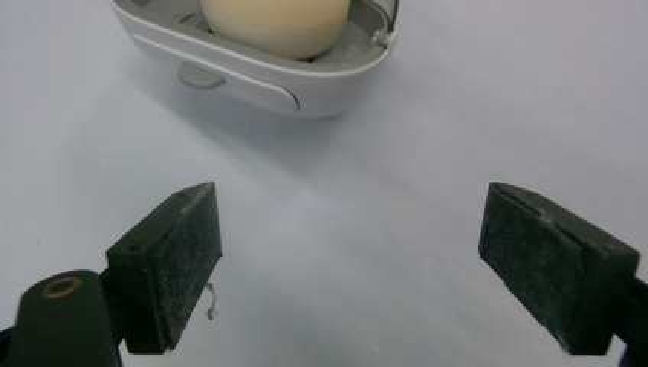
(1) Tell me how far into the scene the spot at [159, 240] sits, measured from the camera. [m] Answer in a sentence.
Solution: The depth of the spot at [159, 240] is 0.067 meters.
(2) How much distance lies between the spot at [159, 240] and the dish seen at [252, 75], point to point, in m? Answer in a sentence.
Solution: The estimated distance from the dish seen at [252, 75] to the spot at [159, 240] is 0.090 meters.
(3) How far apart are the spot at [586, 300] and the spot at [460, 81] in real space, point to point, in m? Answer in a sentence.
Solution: As the crow flies, the spot at [586, 300] to the spot at [460, 81] is 0.146 meters.
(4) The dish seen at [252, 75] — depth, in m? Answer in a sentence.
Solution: By my estimate, the dish seen at [252, 75] is 0.137 meters from the camera.
